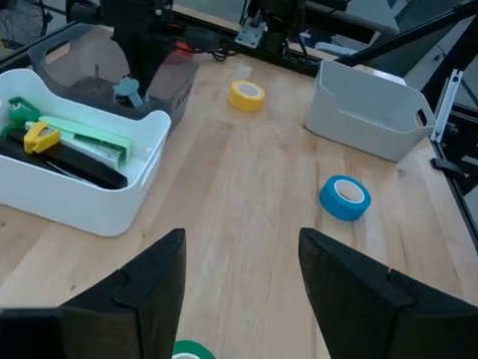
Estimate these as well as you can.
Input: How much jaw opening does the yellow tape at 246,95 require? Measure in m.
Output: Around 0.062 metres.
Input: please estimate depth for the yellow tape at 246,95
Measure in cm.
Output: Around 55.2 centimetres.
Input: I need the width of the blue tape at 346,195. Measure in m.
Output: Around 0.061 metres.
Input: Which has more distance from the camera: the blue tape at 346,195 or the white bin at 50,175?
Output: The blue tape.
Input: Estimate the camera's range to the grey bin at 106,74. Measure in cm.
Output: Around 52.6 centimetres.
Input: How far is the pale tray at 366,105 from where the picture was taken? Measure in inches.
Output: Around 24.8 inches.
